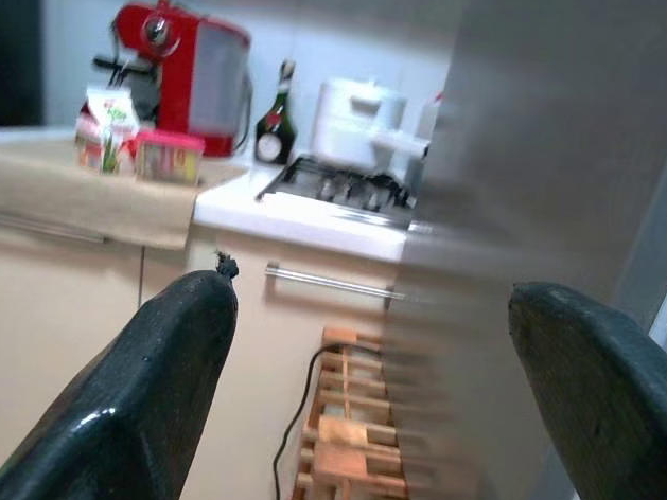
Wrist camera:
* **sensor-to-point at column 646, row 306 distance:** 7 inches.
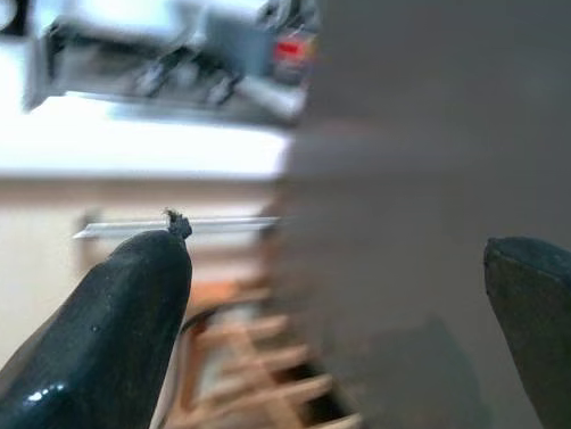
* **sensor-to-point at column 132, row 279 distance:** 3 inches.
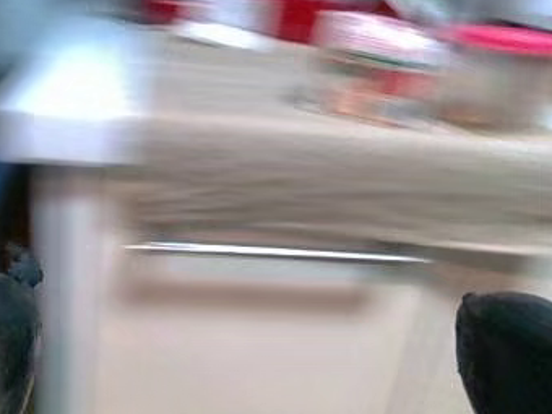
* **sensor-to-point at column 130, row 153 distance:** 17 inches.
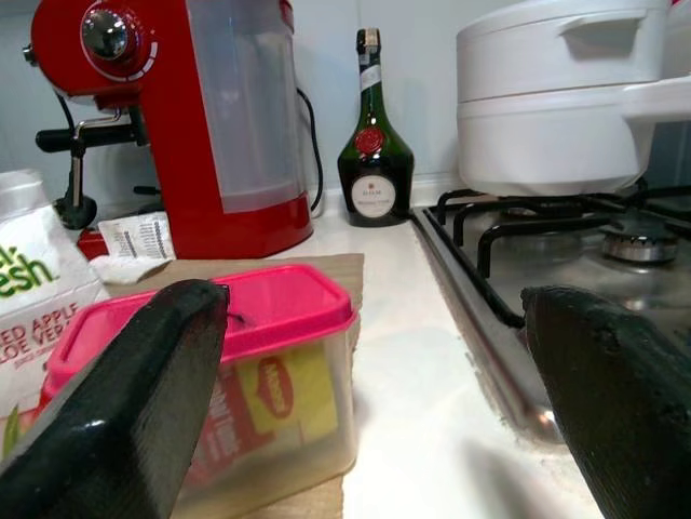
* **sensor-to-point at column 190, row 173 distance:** 18 inches.
